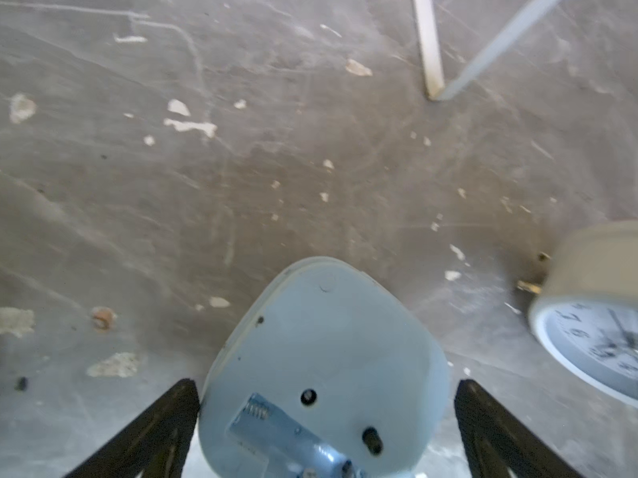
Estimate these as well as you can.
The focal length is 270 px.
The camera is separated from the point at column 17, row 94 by 4.9 in.
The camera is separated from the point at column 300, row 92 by 5.9 in.
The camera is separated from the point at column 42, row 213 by 4.8 in.
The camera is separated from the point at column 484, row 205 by 6.7 in.
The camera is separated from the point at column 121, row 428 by 4.8 in.
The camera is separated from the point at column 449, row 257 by 6.3 in.
